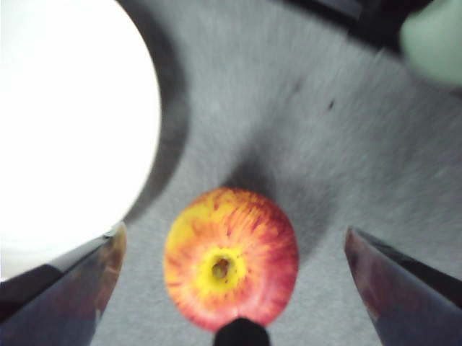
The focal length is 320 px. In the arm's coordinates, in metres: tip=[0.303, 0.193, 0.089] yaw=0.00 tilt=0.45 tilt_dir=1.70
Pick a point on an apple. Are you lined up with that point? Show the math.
Apple: at (231, 256)
Spot straight below the gripper: (238, 231)
Gap right in the picture: about -0.003 m
Gap up in the picture: about -0.012 m
Picture right, in the arm's axes = (cos(yaw), sin(yaw)) = (cos(0.00), sin(0.00)) = (1.000, 0.000)
Picture up, in the arm's axes = (-sin(yaw), cos(yaw)) = (0.000, 1.000)
Move = gap right * picture right + gap up * picture up = -0.003 * (1.000, 0.000) + (-0.012) * (0.000, 1.000) = (-0.003, -0.012) m
Goal = tip + move = (0.303, 0.193) + (-0.003, -0.012) = (0.300, 0.181) m
Distance to move = sqrt((-0.003)^2 + (-0.012)^2) = 0.012 m
Lined up (within 0.02 m)? 0.012 < 0.02, so yes
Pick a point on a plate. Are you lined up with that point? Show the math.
Plate: at (65, 130)
Spot straight below the gripper: (238, 231)
Gap right in the picture: about -0.119 m
Gap up in the picture: about 0.059 m
Picture right, in the arm's axes = (cos(yaw), sin(yaw)) = (cos(0.00), sin(0.00)) = (1.000, 0.000)
Picture up, in the arm's axes = (-sin(yaw), cos(yaw)) = (0.000, 1.000)
Move = gap right * picture right + gap up * picture up = -0.119 * (1.000, 0.000) + 0.059 * (0.000, 1.000) = (-0.119, 0.059) m
Goal = tip + move = (0.303, 0.193) + (-0.119, 0.059) = (0.184, 0.252) m
Distance to move = sqrt((-0.119)^2 + 0.059^2) = 0.133 m
Lined up (within 0.02 m)? 0.133 >= 0.02, so no
